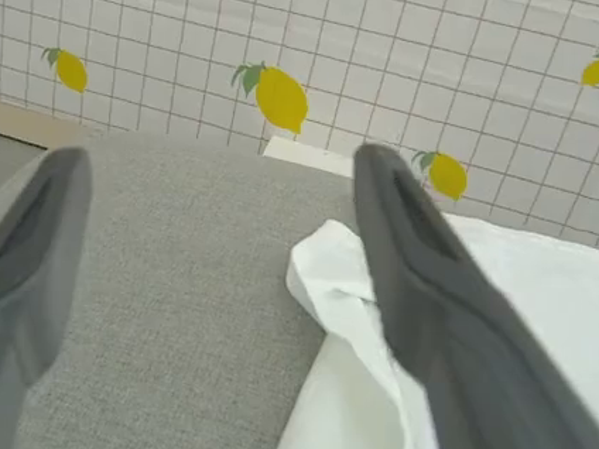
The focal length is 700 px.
Depth check: which is nearer the camera, the spot at pixel column 229, row 157 or the spot at pixel column 319, row 9? Reply in plain English.
Answer: The spot at pixel column 229, row 157 is nearer the lens.
Looking at this photo, would you say the spot at pixel column 286, row 359 is nearer to the camera than the spot at pixel column 500, row 260?
Answer: Yep
depth of the spot at pixel column 240, row 212
Use cm. Reply in plain English.
Answer: Looks like 44.8 centimetres.
Which one is more distant from the lens: the spot at pixel column 74, row 438 or the spot at pixel column 164, row 220? Reply in plain English.
Answer: The farther one is the spot at pixel column 164, row 220.
Q: distance between the spot at pixel column 319, row 9 and the spot at pixel column 240, row 212 in cm? Reply in plain English.
Answer: approx 58.6 centimetres
Say how far the spot at pixel column 164, row 220 is from the spot at pixel column 500, row 260. Use cm. Reply in plain English.
Answer: Straight line: 21.3 centimetres.
